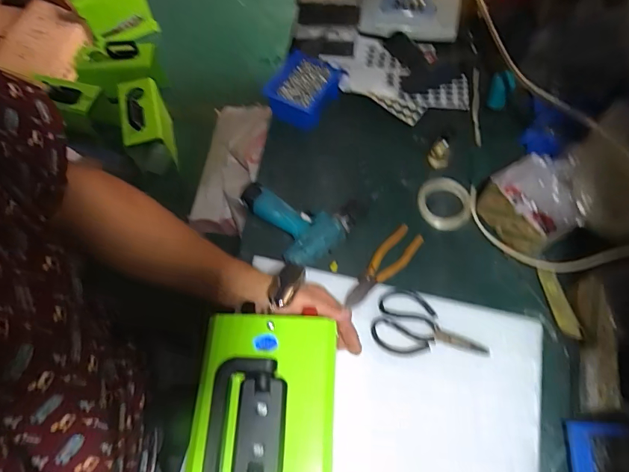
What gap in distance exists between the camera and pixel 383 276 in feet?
2.406

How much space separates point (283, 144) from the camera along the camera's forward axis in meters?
0.873

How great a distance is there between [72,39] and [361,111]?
59.44 inches

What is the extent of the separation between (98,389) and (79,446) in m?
0.041

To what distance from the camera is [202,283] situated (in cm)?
48.4

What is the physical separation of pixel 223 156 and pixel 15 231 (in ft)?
3.886

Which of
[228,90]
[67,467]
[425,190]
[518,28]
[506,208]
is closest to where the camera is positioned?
[67,467]

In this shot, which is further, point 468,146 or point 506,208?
point 468,146

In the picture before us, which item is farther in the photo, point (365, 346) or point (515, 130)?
point (515, 130)

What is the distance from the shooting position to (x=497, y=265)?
757 millimetres

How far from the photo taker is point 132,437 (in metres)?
0.388

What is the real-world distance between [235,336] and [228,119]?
1.319 meters

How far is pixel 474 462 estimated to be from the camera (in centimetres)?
61.2

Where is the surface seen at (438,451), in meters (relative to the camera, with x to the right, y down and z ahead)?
(0.184, 0.321, 0.623)

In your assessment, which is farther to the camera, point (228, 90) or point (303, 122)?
point (228, 90)

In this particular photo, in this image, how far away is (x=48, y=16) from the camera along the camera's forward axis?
1705 millimetres

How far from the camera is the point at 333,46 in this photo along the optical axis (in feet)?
3.131

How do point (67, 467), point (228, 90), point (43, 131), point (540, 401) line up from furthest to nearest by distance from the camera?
point (228, 90), point (540, 401), point (43, 131), point (67, 467)

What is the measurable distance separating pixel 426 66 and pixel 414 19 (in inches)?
4.62

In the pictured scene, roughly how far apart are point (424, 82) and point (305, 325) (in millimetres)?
726

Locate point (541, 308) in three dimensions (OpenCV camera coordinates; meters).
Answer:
(0.390, 0.124, 0.719)

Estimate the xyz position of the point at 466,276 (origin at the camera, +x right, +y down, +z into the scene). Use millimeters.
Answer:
(268, 72, 738)

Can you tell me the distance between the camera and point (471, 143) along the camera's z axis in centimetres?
87.2
